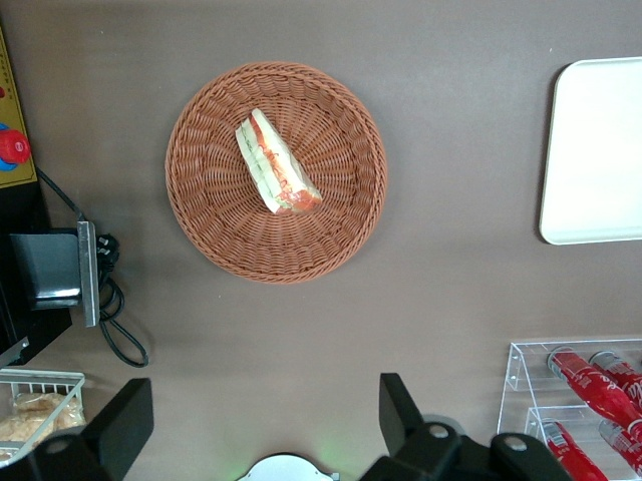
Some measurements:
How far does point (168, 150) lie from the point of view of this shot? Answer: 19.8 inches
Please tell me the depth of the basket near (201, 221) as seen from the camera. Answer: 21.7 inches
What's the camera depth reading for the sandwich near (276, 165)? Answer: 18.2 inches
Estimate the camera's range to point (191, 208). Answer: 21.3 inches
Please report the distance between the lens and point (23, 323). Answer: 19.7 inches
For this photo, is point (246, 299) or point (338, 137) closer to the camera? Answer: Point (338, 137)
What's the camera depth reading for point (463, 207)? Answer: 23.4 inches
